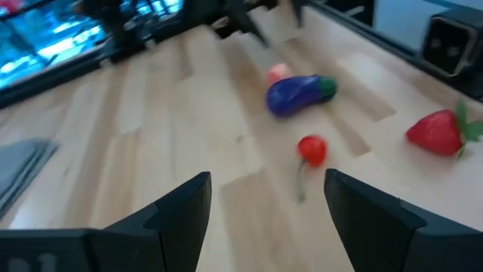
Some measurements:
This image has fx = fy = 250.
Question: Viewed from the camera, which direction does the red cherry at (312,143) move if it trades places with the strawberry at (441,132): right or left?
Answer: right

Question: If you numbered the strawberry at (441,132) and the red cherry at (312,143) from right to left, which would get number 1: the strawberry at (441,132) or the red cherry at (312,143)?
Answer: the strawberry

